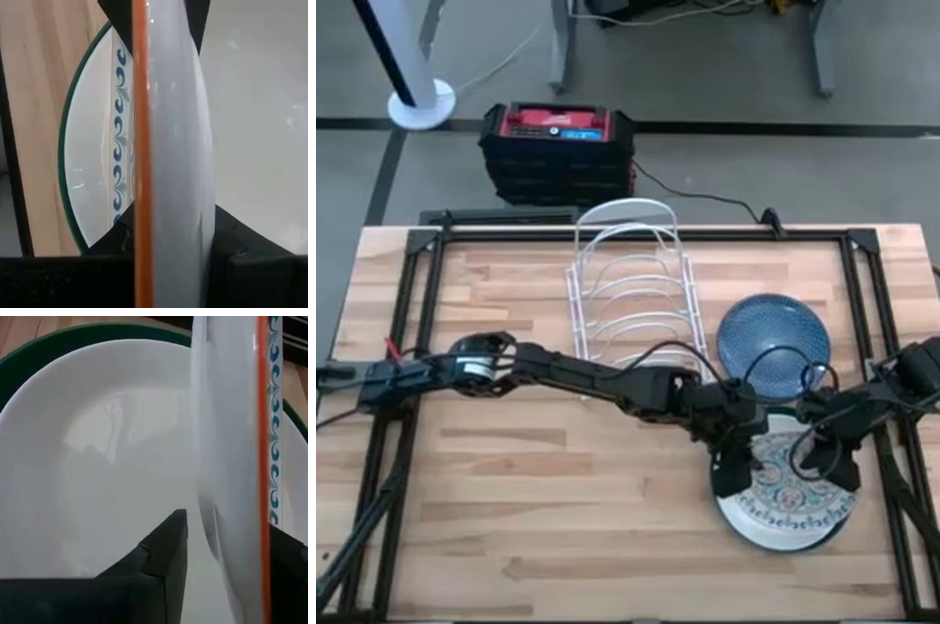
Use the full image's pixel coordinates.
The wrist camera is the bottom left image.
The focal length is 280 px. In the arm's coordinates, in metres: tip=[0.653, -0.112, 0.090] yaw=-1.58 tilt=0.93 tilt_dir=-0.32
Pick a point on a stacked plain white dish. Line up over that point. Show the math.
Stacked plain white dish: pixel (83, 470)
Going straight down, the gripper lands at: (162, 557)
Error right in the image ≈ -0.052 m
Error up in the image ≈ 0.044 m
Image right, in the arm's axes = (cos(yaw), sin(yaw)) = (cos(-1.58), sin(-1.58)) = (-0.009, -1.000)
Image up, in the arm's axes = (-sin(yaw), cos(yaw)) = (1.000, -0.009)
Move = error right × image right + error up × image up = -0.052 × (-0.009, -1.000) + 0.044 × (1.000, -0.009) = (0.044, 0.052) m
New position = tip + move = (0.653, -0.112) + (0.044, 0.052) = (0.697, -0.060) m
Distance to move = √(0.044² + 0.052²) = 0.068 m
Lined up already (within 0.02 m)? 0.068 ≥ 0.02, so no
